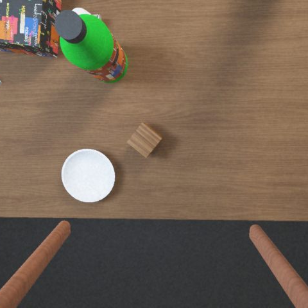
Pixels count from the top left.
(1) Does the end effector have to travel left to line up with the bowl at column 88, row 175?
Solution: yep
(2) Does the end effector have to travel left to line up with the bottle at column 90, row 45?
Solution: yep
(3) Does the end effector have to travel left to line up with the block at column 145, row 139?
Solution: yep
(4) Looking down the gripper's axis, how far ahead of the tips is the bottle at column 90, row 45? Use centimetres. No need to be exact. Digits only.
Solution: 18
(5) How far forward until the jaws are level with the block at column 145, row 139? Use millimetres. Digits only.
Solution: 255
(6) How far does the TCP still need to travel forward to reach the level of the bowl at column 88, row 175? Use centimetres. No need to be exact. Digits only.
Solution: 29
